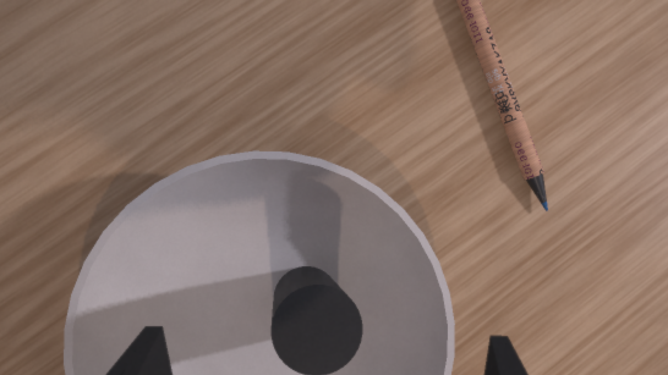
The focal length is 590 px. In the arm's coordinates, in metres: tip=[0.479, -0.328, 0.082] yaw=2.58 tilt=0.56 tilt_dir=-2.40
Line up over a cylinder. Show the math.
Cylinder: at (313, 323)
Spot straight below the gripper: (312, 318)
Error right in the image ≈ 0.001 m
Error up in the image ≈ -0.002 m
Image right, in the arm's axes = (cos(yaw), sin(yaw)) = (cos(2.58), sin(2.58)) = (-0.846, 0.533)
Image up, in the arm's axes = (-sin(yaw), cos(yaw)) = (-0.533, -0.846)
Move = error right × image right + error up × image up = 0.001 × (-0.846, 0.533) + (-0.002) × (-0.533, -0.846) = (0.000, 0.002) m
New position = tip + move = (0.479, -0.328) + (0.000, 0.002) = (0.479, -0.326) m
Length of the move = √(0.000² + 0.002²) = 0.002 m
Lined up to begin with (within 0.02 m)? 0.002 < 0.02, so yes
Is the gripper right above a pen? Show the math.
Pen: at (504, 97)
Spot straight below the gripper: (312, 318)
Error right in the image ≈ 0.089 m
Error up in the image ≈ 0.089 m
Image right, in the arm's axes = (cos(yaw), sin(yaw)) = (cos(2.58), sin(2.58)) = (-0.846, 0.533)
Image up, in the arm's axes = (-sin(yaw), cos(yaw)) = (-0.533, -0.846)
Move = error right × image right + error up × image up = 0.089 × (-0.846, 0.533) + 0.089 × (-0.533, -0.846) = (-0.123, -0.028) m
New position = tip + move = (0.479, -0.328) + (-0.123, -0.028) = (0.356, -0.356) m
Length of the move = √((-0.123)² + (-0.028)²) = 0.126 m
Lined up (within 0.02 m)? 0.126 ≥ 0.02, so no
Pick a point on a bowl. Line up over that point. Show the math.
Bowl: at (223, 287)
Spot straight below the gripper: (312, 318)
Error right in the image ≈ -0.034 m
Error up in the image ≈ 0.001 m
Image right, in the arm's axes = (cos(yaw), sin(yaw)) = (cos(2.58), sin(2.58)) = (-0.846, 0.533)
Image up, in the arm's axes = (-sin(yaw), cos(yaw)) = (-0.533, -0.846)
Move = error right × image right + error up × image up = -0.034 × (-0.846, 0.533) + 0.001 × (-0.533, -0.846) = (0.028, -0.019) m
New position = tip + move = (0.479, -0.328) + (0.028, -0.019) = (0.507, -0.347) m
Length of the move = √(0.028² + (-0.019)²) = 0.034 m
Lined up to begin with (within 0.02 m)? 0.034 ≥ 0.02, so no
